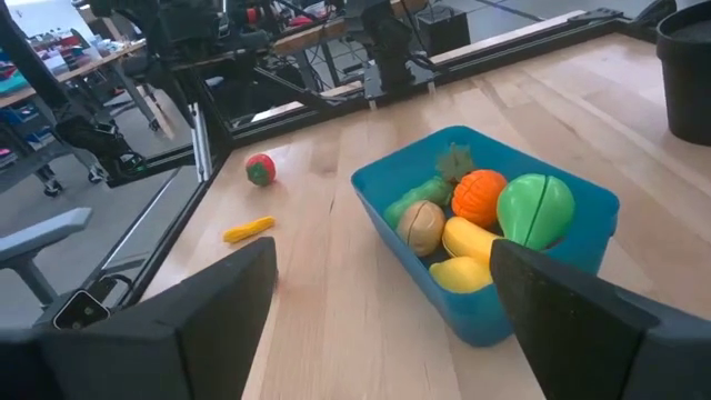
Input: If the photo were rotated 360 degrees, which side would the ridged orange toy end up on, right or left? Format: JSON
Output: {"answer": "right"}
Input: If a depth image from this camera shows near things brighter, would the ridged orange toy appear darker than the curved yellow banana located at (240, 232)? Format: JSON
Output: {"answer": "no"}
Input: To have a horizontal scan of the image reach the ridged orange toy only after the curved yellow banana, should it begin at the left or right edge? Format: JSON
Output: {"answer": "left"}
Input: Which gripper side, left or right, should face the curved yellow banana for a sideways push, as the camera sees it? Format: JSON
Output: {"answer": "left"}
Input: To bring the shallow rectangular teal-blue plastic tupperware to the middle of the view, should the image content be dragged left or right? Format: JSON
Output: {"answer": "left"}
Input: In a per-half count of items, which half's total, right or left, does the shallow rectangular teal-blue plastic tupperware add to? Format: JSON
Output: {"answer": "right"}
